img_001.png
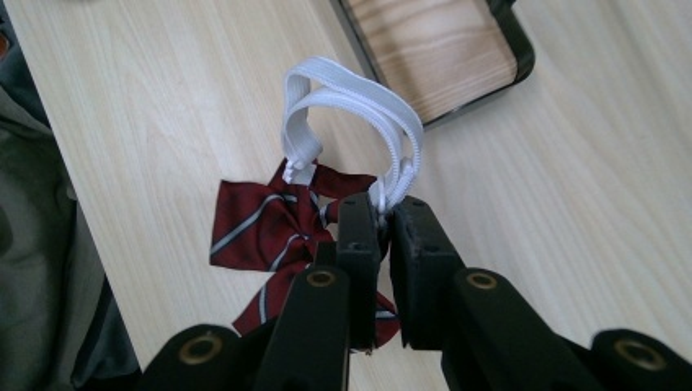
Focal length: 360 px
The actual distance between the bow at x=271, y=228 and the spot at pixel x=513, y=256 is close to 6.7 inches.
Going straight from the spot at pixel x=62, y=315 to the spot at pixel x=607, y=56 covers 19.7 inches.
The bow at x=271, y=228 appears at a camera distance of 9.6 inches.
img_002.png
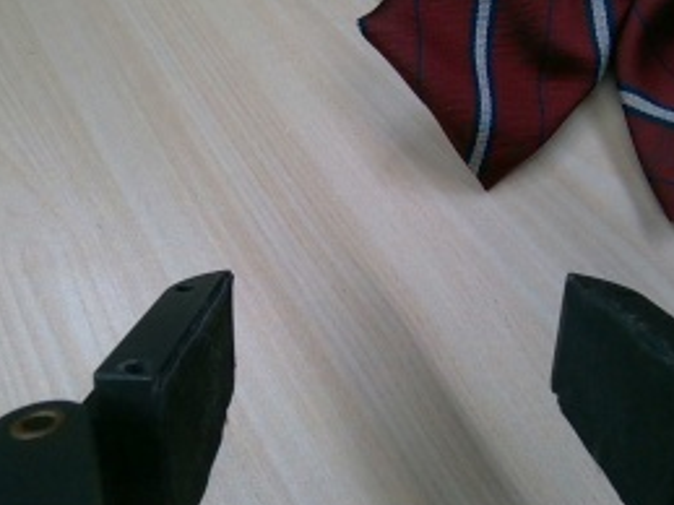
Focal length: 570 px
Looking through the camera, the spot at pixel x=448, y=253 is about 6.6 inches away.
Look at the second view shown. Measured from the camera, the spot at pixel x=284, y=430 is 6.1 inches away.
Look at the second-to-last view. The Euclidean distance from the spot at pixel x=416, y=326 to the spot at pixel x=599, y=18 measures 11.3 inches.
